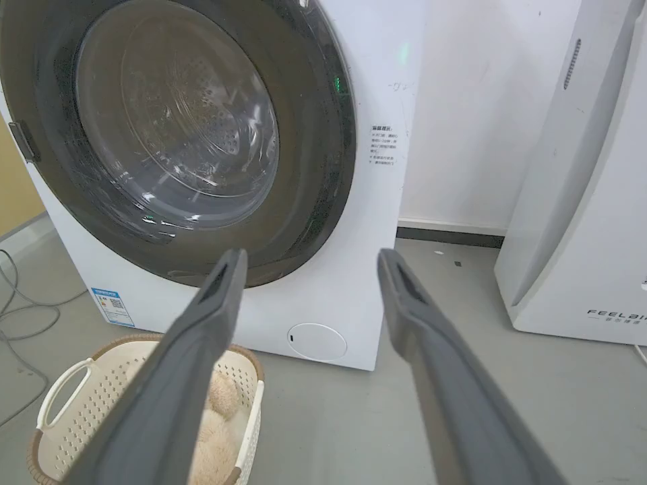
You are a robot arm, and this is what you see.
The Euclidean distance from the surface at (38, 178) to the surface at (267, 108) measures 41.6cm.
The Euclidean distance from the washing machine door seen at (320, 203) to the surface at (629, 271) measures 57.9cm.
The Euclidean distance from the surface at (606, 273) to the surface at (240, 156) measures 66.6cm.
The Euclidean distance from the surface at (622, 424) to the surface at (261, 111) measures 78.8cm.
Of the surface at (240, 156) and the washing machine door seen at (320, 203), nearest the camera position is the washing machine door seen at (320, 203).
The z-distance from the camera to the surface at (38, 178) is 51.4cm.
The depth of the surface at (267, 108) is 42.3cm.
